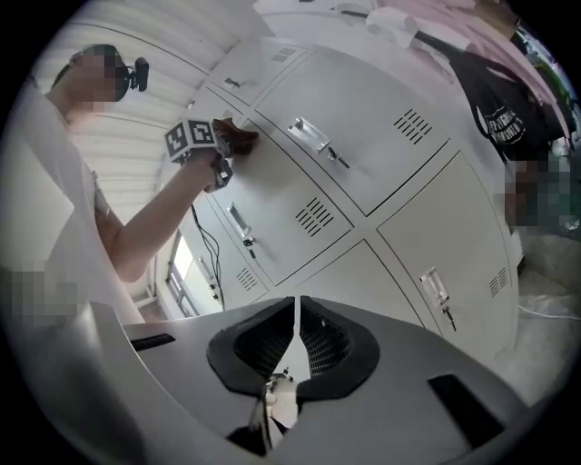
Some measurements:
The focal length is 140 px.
dist point <367, 155> to the cloth seen at <241, 137>? I need it in mm. Answer in JSON.
Answer: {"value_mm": 306}
In the actual world, point <165, 217> is how far from point <278, 342>? I need it in mm. Answer in JSON.
Answer: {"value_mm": 268}
From the camera, how far is point <266, 193>? I need it in mm. Answer in JSON.
Answer: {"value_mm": 330}
I'd like to know the distance between point <266, 193> and point <288, 192>. I need it in mm. Answer in JSON.
Answer: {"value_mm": 60}
